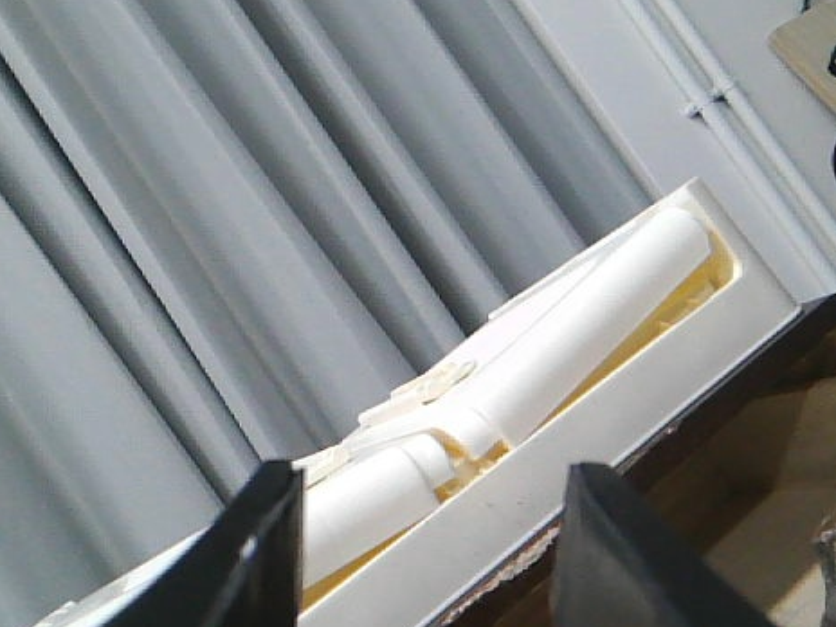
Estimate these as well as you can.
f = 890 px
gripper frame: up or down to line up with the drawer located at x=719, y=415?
down
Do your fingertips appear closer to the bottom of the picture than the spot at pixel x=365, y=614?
no
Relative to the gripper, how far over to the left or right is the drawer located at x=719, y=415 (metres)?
right: 0.113 m
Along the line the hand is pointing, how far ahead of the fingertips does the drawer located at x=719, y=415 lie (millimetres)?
around 200 mm
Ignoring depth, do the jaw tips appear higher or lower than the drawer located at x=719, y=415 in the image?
lower
